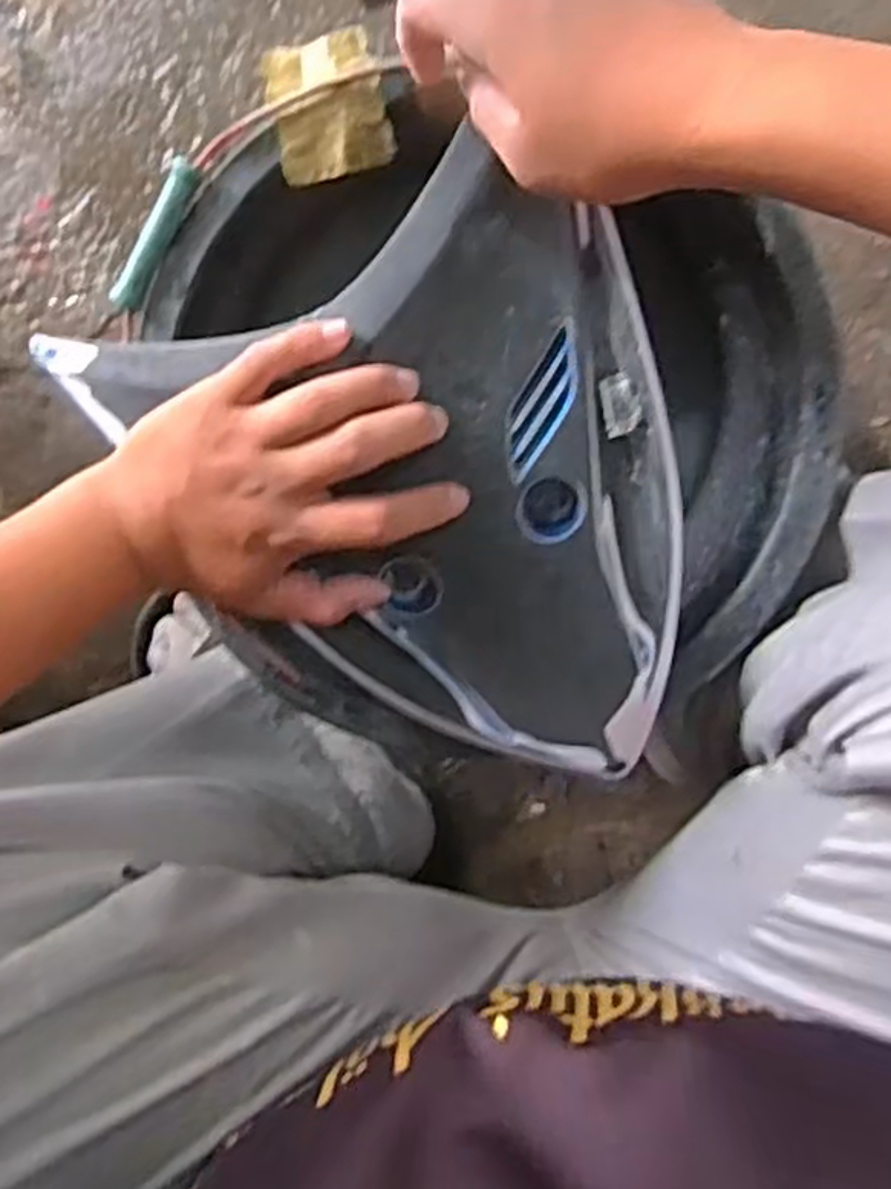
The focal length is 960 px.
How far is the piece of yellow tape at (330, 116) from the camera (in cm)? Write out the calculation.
Edges: (330, 31), (330, 181)
True size ≈ 7.0 cm
Size in pixels = 181 - 31 = 150 px
Depth = focal length * true size / size in pixels = 960 * 7.0 / 150 = 44.8 cm
